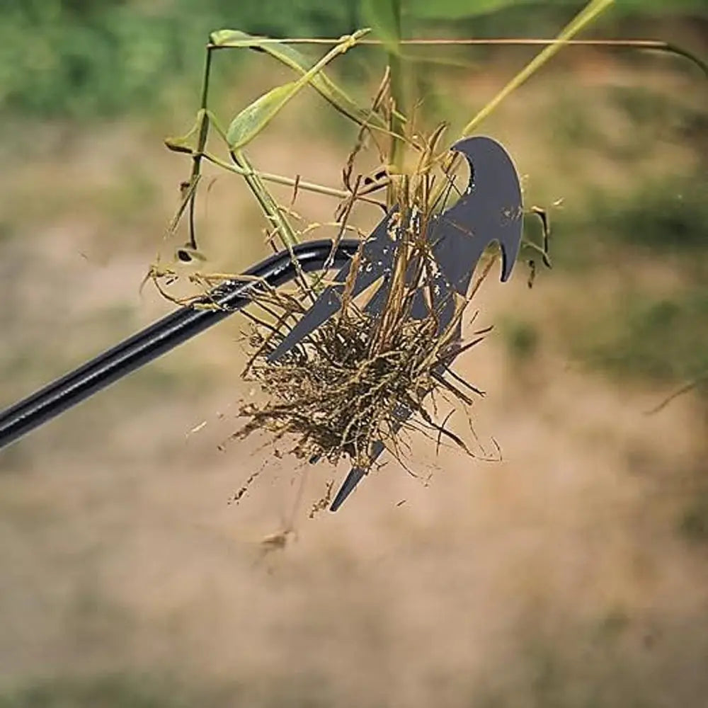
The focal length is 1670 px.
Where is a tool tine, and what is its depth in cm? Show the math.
Location: (333, 294)
Edges: (272, 360), (389, 214)
Size in the image = √((389 - 272)² + (360 - 214)²) = 187 px
Actual size ≈ 8.4 cm
Depth = focal length × actual size / size in the image = 1670 × 8.4 / 187 = 75.0 cm
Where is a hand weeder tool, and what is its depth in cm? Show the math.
Location: (447, 249)
Edges: (331, 510), (512, 164)
Size in the image = √((512 - 331)² + (510 - 164)²) = 390 px
Actual size ≈ 17.6 cm
Depth = focal length × actual size / size in the image = 1670 × 17.6 / 390 = 75.4 cm
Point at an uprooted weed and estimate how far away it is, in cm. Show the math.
Location: (360, 367)
Edges: (234, 437), (487, 271)
Size in the image = √((487 - 234)² + (437 - 271)²) = 303 px
Actual size ≈ 14.0 cm
Depth = focal length × actual size / size in the image = 1670 × 14.0 / 303 = 77.2 cm
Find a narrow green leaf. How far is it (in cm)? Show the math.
Location: (301, 68)
Edges: (219, 30), (386, 126)
Size in the image = √((386 - 219)² + (126 - 30)²) = 193 px
Actual size ≈ 9.6 cm
Depth = focal length × actual size / size in the image = 1670 × 9.6 / 193 = 83.1 cm
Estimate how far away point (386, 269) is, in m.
0.754
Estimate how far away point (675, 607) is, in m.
1.247
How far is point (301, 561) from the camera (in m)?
1.247
